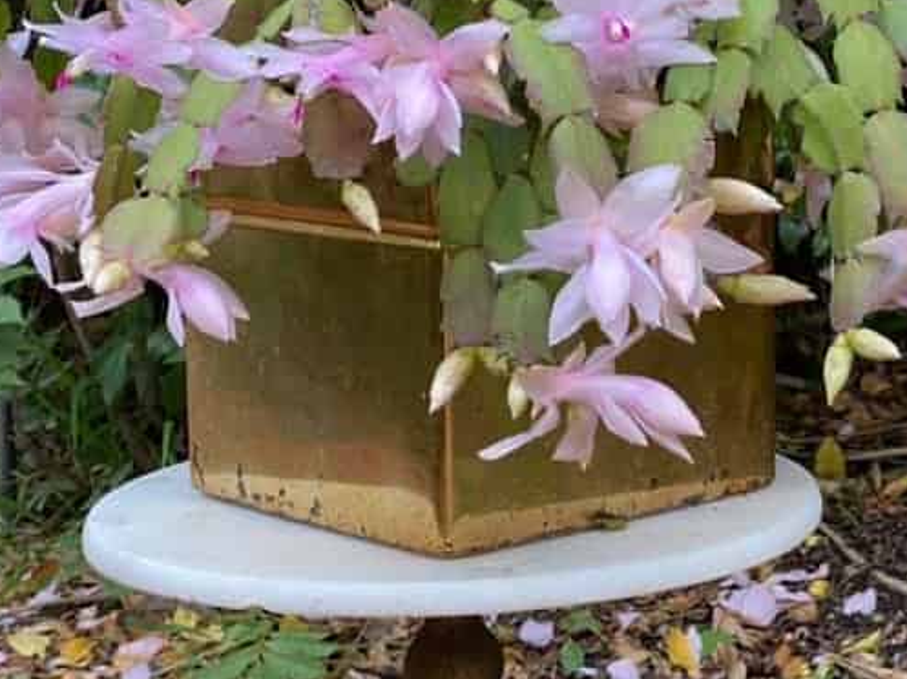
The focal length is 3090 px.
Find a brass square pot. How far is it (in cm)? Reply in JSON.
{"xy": [380, 365], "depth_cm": 134.5}
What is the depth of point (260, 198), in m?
1.393
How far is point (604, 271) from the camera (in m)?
1.147
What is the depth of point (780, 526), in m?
1.385
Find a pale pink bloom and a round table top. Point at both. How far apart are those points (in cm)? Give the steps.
Pale pink bloom: pixel (599, 407), depth ≈ 121.1 cm
Round table top: pixel (409, 583), depth ≈ 129.3 cm
Difference across the image ≈ 11.5 cm
Depth difference = 129.3 − 121.1 = 8.2 cm
Straight-line distance = √(difference across the image² + depth difference²) = √(11.5² + 8.2²) = 14.1 cm
